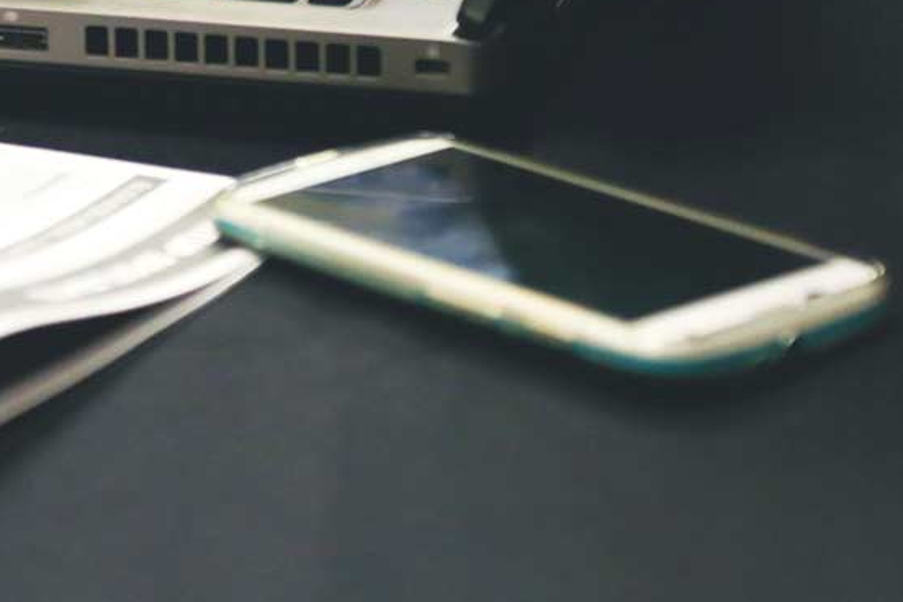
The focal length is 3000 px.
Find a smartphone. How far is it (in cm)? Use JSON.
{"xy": [550, 257], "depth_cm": 56.6}
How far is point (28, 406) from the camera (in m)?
0.550
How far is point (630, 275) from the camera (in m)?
0.559
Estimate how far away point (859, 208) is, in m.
0.609
